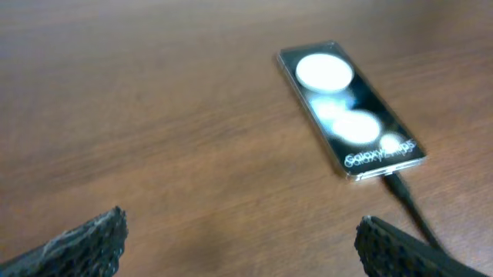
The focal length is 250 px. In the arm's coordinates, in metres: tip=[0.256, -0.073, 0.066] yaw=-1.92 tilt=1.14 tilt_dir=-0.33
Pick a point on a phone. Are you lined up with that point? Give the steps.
Phone: pixel (375, 148)
Where the gripper would land if lowered straight down: (249, 270)
Error right in the image ≈ 0.103 m
Error up in the image ≈ 0.089 m
Image right, in the arm's axes = (cos(yaw), sin(yaw)) = (cos(-1.92), sin(-1.92)) = (-0.342, -0.940)
Image up, in the arm's axes = (-sin(yaw), cos(yaw)) = (0.940, -0.342)
Move = error right * image right + error up * image up = 0.103 * (-0.342, -0.940) + 0.089 * (0.940, -0.342) = (0.048, -0.127) m
Goal = tip + move = (0.256, -0.073) + (0.048, -0.127) = (0.304, -0.200) m
Length of the move = sqrt(0.048^2 + (-0.127)^2) = 0.136 m
Lined up (within 0.02 m)? 0.136 >= 0.02, so no
